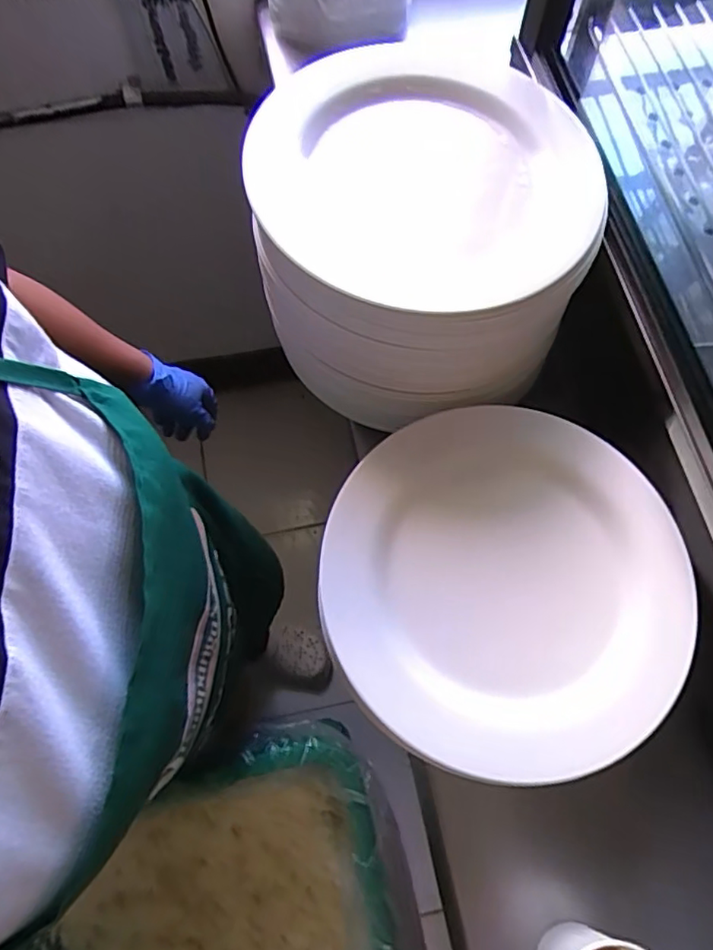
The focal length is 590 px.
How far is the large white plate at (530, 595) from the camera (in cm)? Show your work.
Edges: (318, 595), (697, 595)
True size ≈ 25.8 cm
Apparent size = 697 - 318 = 379 px
Distance = focal length × true size / apparent size = 590 × 25.8 / 379 = 40.2 cm
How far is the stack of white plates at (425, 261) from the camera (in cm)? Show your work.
Edges: (388, 43), (388, 433)
True size ≈ 30.9 cm
Apparent size = 433 - 43 = 390 px
Distance = focal length × true size / apparent size = 590 × 30.9 / 390 = 46.7 cm
